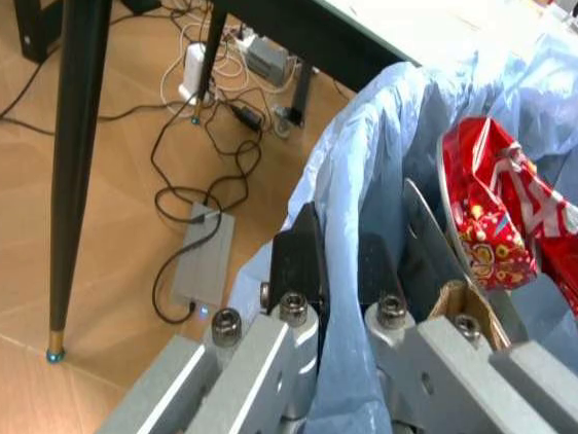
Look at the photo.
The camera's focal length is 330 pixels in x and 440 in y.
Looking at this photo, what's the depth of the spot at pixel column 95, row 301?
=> 81.0 cm.
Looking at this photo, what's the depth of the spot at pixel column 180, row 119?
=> 123.1 cm.
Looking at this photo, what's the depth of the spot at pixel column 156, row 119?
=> 118.6 cm.
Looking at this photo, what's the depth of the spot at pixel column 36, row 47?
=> 108.3 cm.
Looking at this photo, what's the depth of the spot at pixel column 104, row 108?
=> 112.2 cm.
